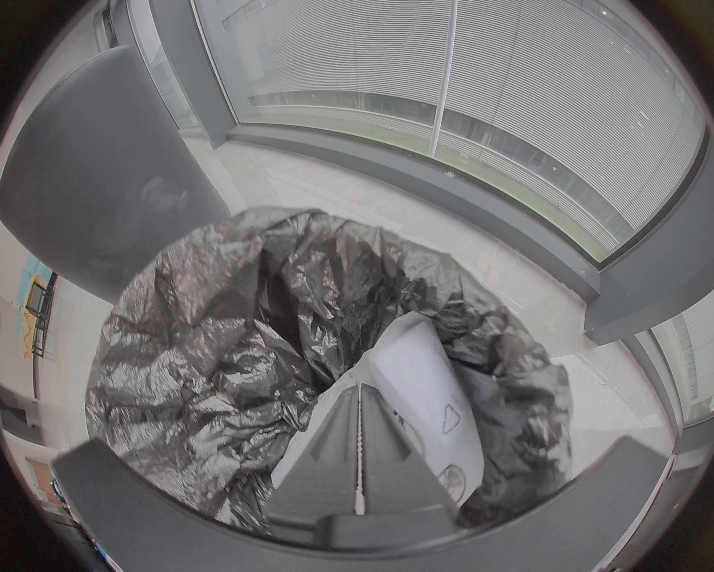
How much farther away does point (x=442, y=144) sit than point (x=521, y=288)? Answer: Along the optical axis, point (x=442, y=144) is offset behind point (x=521, y=288) by 0.052 meters.
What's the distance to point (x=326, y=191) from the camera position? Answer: Along the camera's viewing axis, point (x=326, y=191) is 0.424 meters out.
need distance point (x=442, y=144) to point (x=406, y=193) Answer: The vector from point (x=442, y=144) to point (x=406, y=193) has a length of 0.138 meters.
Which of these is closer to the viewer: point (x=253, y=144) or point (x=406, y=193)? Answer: Comparing point (x=253, y=144) with point (x=406, y=193), the nearer to the camera is point (x=406, y=193).
